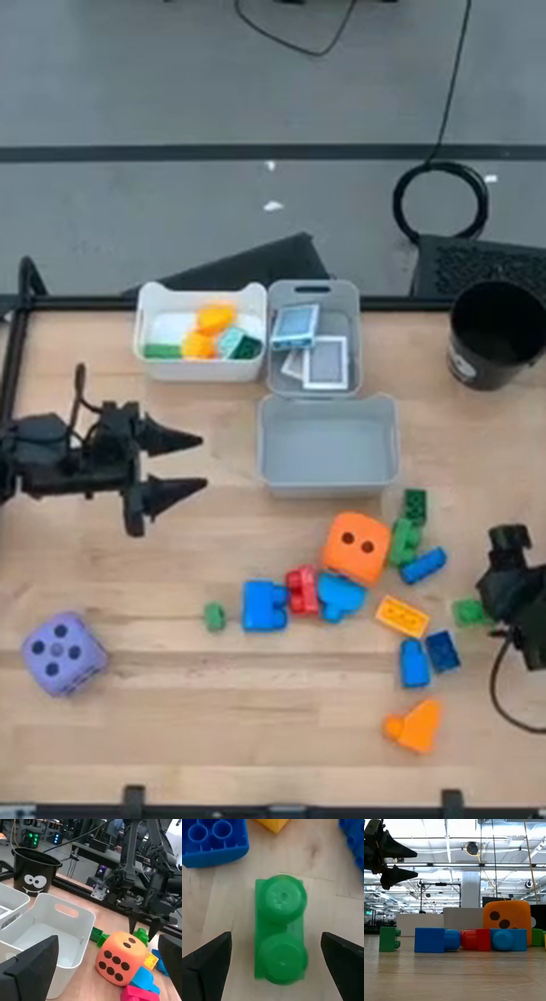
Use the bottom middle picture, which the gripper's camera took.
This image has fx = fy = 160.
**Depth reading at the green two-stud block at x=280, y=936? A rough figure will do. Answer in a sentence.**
That's 9cm.

